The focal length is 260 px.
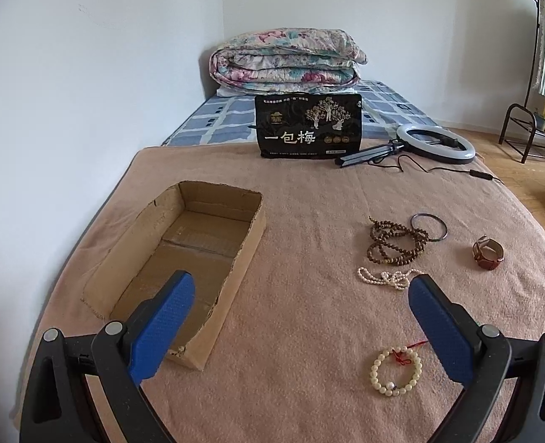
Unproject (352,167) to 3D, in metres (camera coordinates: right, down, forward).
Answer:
(0.178, -0.120, 0.550)

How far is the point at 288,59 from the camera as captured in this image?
102.7 cm

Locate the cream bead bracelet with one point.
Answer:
(396, 366)

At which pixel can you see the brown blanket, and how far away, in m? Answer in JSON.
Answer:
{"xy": [310, 196], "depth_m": 0.475}

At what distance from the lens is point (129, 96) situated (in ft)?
1.833

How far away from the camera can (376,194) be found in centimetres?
46.8

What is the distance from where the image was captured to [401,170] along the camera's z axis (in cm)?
53.0

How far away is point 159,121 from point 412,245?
0.792 meters

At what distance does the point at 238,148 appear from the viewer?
63.7 centimetres

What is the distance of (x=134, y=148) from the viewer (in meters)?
0.620

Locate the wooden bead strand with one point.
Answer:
[394, 243]

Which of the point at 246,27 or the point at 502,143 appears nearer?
the point at 246,27

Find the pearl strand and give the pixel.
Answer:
(385, 277)

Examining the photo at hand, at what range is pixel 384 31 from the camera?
48.20 inches

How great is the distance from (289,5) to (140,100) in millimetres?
1213

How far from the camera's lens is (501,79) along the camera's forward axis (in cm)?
122.4

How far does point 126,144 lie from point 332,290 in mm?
604

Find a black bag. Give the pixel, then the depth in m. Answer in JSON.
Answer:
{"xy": [308, 125], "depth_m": 0.539}

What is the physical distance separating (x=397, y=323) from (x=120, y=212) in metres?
0.516

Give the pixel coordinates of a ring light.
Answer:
(435, 139)

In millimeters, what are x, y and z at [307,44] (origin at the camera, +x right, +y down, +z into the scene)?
(140, -782, 948)

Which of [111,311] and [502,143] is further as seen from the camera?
[502,143]

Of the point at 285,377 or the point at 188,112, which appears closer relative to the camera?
the point at 285,377
